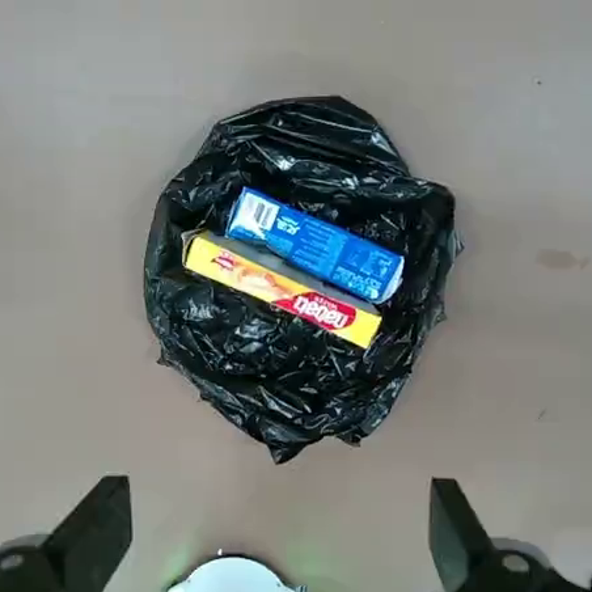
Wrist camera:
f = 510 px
1. In the image from the wrist camera, what shift lines the gripper up on the long yellow-orange pack at pixel (253, 271) in m?
Pointing the fingers straight at the long yellow-orange pack at pixel (253, 271) calls for a shift of 0.051 m left and 0.056 m up.
2. For the fingertips to meet the blue pack at pixel (324, 249), what sideways, vertical and forward/back shift is required in m?
Getting the fingertips onto the blue pack at pixel (324, 249) requires moving 0.016 m right, 0.077 m up and 0.371 m forward.
